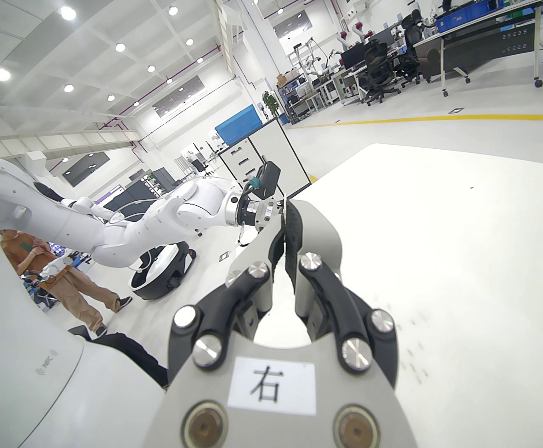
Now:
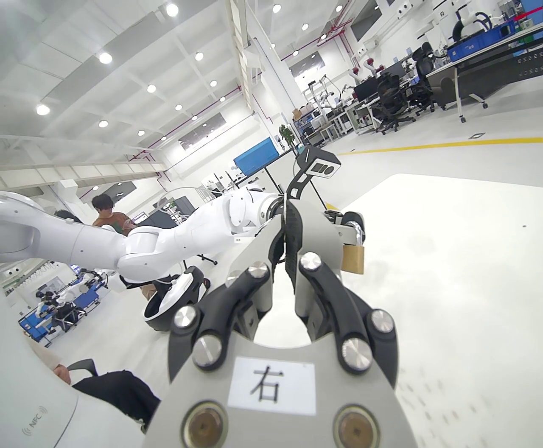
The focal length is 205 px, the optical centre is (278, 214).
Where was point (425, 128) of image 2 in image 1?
[409, 101]
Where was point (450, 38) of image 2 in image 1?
[440, 7]
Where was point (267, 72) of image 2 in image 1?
[249, 31]
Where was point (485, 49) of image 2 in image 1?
[472, 21]
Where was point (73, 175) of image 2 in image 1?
[40, 147]
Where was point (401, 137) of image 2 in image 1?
[385, 109]
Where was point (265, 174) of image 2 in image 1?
[248, 144]
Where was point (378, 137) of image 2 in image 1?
[363, 108]
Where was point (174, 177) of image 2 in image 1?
[151, 147]
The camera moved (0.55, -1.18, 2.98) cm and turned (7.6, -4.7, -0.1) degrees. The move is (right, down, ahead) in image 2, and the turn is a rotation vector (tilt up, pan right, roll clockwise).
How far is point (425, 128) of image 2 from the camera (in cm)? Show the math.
In image 1: (409, 101)
Lens distortion: small
Corrected for the turn = (409, 101) rotated by (-7.6, 4.7, 0.1) degrees = (425, 129)
Disparity in y = 129 - 128 = 1 px, too small to triangulate
Depth by eye ~ 304.0 cm
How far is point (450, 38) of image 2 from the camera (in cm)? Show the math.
In image 1: (440, 7)
Lens distortion: too large to triangulate
Depth by eye ~ 270.3 cm
